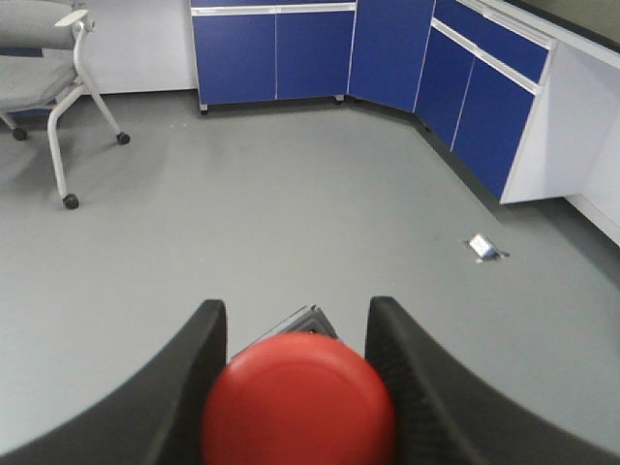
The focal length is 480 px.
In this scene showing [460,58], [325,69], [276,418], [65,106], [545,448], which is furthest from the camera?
[325,69]

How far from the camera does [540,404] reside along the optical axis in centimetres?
122.5

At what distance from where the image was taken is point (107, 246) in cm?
166.0

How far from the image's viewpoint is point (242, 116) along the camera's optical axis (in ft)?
8.291

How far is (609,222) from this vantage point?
1756 mm

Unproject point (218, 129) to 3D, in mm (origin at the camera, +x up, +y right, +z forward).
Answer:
(413, -404, 2405)

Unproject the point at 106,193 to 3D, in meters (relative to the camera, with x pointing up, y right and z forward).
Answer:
(0.072, -0.772, 1.923)

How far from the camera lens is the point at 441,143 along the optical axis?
2.324m

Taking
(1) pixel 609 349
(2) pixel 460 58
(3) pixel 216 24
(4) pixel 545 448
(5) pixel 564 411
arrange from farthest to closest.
1. (3) pixel 216 24
2. (2) pixel 460 58
3. (1) pixel 609 349
4. (5) pixel 564 411
5. (4) pixel 545 448

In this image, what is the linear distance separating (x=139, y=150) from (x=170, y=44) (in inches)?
27.56

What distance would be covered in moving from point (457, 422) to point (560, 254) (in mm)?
1868

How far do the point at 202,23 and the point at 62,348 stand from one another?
1539mm

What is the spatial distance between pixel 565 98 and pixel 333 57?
1.197 metres

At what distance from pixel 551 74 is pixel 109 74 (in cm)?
211.8

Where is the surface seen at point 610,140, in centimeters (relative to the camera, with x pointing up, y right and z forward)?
(24.9, 110.4, 170.4)

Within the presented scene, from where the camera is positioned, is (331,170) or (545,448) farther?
(331,170)

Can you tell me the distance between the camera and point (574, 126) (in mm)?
1658

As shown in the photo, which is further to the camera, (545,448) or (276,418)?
(276,418)

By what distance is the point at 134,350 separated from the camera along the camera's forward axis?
1.319m

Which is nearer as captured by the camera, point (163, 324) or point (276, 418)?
point (276, 418)

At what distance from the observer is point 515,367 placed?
51.76 inches

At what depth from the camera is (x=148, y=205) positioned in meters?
1.860

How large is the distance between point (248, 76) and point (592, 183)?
1.594 metres
